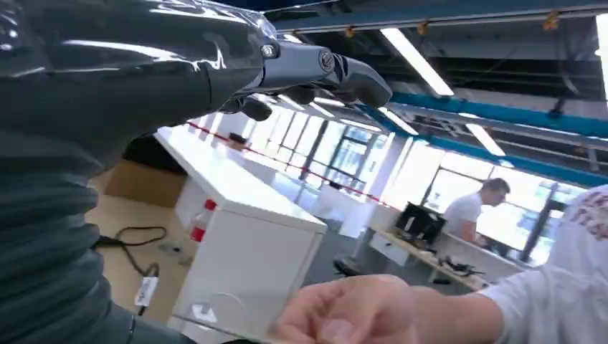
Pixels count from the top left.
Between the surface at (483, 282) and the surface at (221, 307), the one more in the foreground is the surface at (221, 307).
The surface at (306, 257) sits 515 millimeters from the camera.
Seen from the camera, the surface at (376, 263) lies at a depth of 2521 millimeters.
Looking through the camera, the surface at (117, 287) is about 512 millimeters away.
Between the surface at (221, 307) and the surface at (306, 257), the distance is 153 millimeters.
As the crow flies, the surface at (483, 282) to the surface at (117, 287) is 2427 millimeters.
